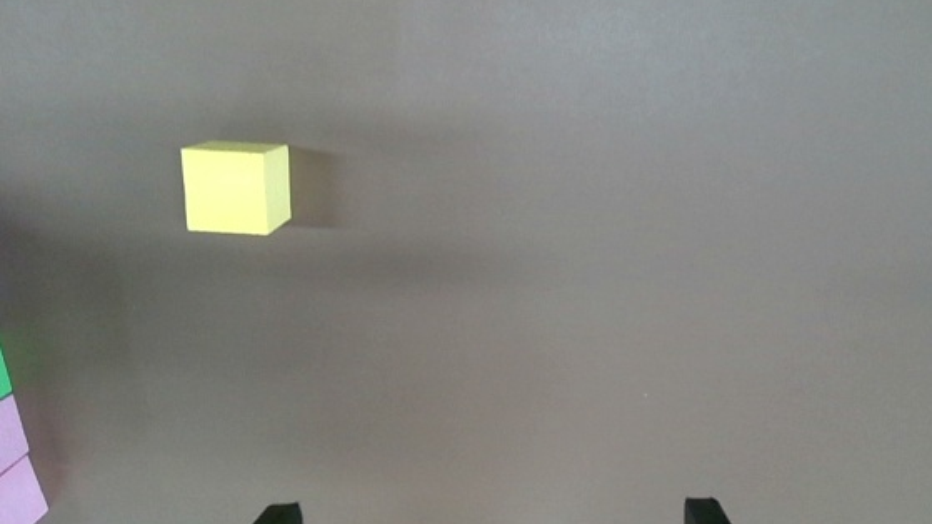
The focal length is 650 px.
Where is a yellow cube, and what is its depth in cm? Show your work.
Position in the image: (235, 181)
Opposite edges: (185, 188), (289, 188)
Apparent span = 289 - 185 = 104 px
Actual span ≈ 7.6 cm
Depth = focal length × actual span / apparent span = 650 × 7.6 / 104 = 47.5 cm
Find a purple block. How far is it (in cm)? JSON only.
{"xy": [27, 503], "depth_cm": 59.5}
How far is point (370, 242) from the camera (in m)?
0.560
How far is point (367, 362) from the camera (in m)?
0.593
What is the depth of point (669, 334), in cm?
60.1
